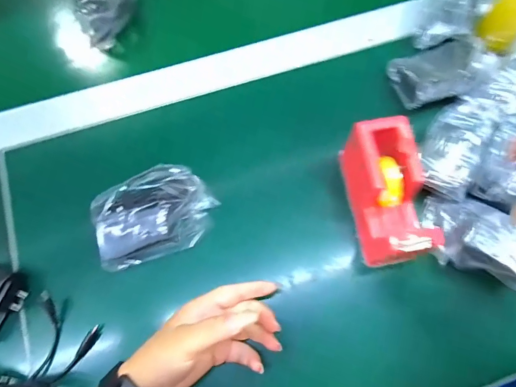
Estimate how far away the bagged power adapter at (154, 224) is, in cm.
34.5
